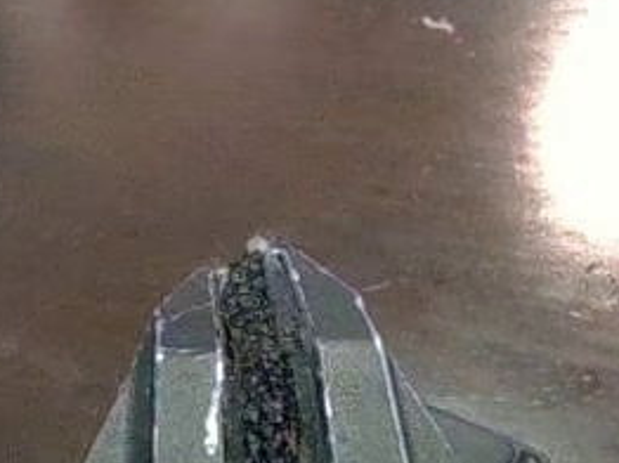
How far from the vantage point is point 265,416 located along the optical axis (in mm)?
82

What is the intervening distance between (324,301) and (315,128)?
14.25 inches

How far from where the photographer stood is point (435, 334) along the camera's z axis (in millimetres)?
342

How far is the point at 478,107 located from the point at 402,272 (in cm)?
12.1

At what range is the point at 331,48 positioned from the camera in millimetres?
517

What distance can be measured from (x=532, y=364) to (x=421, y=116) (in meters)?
0.16

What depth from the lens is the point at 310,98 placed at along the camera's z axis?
1.563ft

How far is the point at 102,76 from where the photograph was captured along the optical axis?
51.5cm

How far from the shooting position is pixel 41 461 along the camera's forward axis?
12.07 inches

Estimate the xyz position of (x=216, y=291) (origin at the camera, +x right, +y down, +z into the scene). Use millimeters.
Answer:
(-10, 6, 101)

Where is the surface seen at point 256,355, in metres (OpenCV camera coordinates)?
(-0.005, 0.011, 0.089)

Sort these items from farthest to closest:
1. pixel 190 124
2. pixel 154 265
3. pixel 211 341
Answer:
1. pixel 190 124
2. pixel 154 265
3. pixel 211 341

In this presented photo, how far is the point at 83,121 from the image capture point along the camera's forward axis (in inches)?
18.87

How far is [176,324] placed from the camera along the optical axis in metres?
0.09

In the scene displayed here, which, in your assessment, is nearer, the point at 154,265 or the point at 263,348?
the point at 263,348

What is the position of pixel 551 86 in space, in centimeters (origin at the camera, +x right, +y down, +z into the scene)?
(11.0, -6.8, 46.5)

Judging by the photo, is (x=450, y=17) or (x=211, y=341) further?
(x=450, y=17)

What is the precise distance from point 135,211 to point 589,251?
181 mm

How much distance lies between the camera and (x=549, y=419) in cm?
31.0

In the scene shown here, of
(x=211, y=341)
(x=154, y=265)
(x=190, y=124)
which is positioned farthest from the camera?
(x=190, y=124)

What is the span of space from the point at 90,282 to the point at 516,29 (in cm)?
26.6

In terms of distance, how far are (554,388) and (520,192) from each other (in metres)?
0.10
